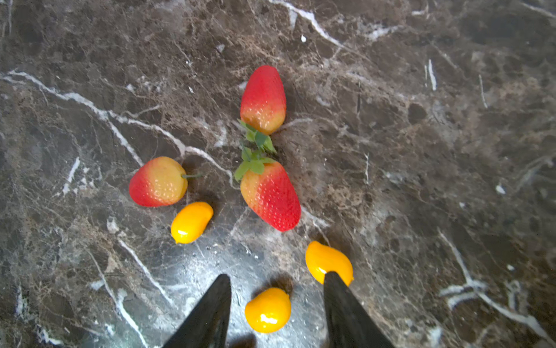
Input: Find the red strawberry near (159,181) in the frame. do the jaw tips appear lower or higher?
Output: lower
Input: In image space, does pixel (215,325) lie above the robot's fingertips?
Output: no
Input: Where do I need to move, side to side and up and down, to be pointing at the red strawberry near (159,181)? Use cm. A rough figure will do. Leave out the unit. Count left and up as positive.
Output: 10, 1
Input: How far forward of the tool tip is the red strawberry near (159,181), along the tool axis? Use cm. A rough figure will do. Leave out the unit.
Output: 8
